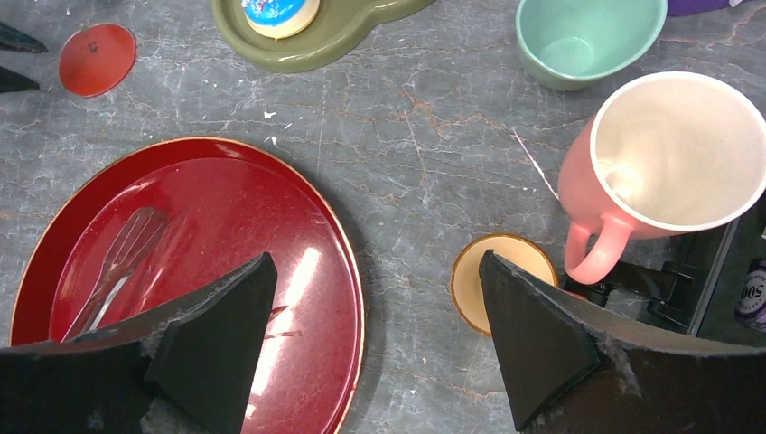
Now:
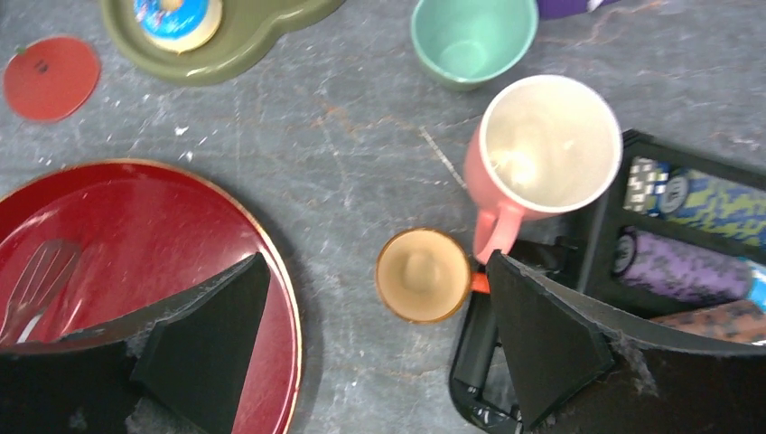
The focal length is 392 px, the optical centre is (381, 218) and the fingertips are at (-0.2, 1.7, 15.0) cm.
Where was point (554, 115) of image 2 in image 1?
[680, 119]
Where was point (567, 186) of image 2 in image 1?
[691, 203]
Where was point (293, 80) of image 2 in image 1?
[382, 71]
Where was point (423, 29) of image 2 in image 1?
[528, 22]
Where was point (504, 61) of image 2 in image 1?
[619, 60]
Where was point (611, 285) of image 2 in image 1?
[734, 327]
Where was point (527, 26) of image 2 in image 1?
[652, 19]
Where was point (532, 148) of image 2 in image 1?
[644, 158]
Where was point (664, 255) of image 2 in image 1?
out of view
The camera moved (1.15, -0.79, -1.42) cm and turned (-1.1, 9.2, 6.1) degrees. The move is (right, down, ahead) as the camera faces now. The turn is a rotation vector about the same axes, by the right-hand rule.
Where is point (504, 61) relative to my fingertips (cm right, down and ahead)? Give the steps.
Match in image 1: (619, 60)
Lens distortion: small, but the point shifts too little to triangulate reliably
Estimated depth ≈ 30.2 cm
Right of the camera = (x - centre x) * depth / focal length = (504 - 381) * 30.2 / 392 = 9.5 cm
Down from the camera = (y - centre y) * depth / focal length = (61 - 218) * 30.2 / 392 = -12.1 cm
Offset = (right, down, depth) - fingertips = (9.5, -12.1, 30.2) - (-0.2, 1.7, 15.0) = (9.7, -13.8, 15.2) cm
Would closing now pinch that exact spot? no
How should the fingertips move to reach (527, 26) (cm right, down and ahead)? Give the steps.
Match in image 1: (652, 19)
Lens distortion: small, but the point shifts too little to triangulate reliably
Estimated depth ≈ 28.6 cm
Right of the camera ≈ 10.8 cm
Down from the camera ≈ -14.1 cm
Offset = (right, down, depth) - fingertips = (10.8, -14.1, 28.6) - (-0.2, 1.7, 15.0) = (11.0, -15.8, 13.6) cm
Would closing now pinch that exact spot? no
